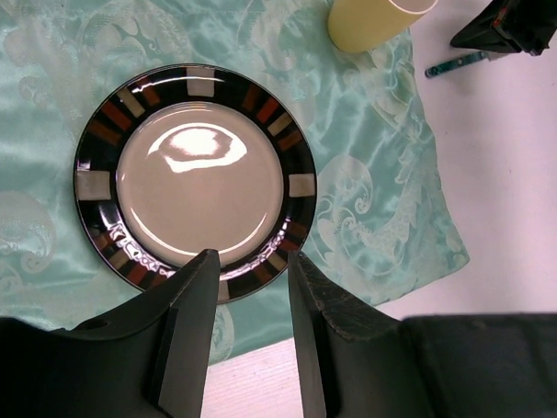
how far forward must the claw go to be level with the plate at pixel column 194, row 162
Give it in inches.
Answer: 7.0
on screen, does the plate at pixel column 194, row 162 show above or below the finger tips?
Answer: above
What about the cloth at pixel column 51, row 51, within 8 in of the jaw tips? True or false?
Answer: false
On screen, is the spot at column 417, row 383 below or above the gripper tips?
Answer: below
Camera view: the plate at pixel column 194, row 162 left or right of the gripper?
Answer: left
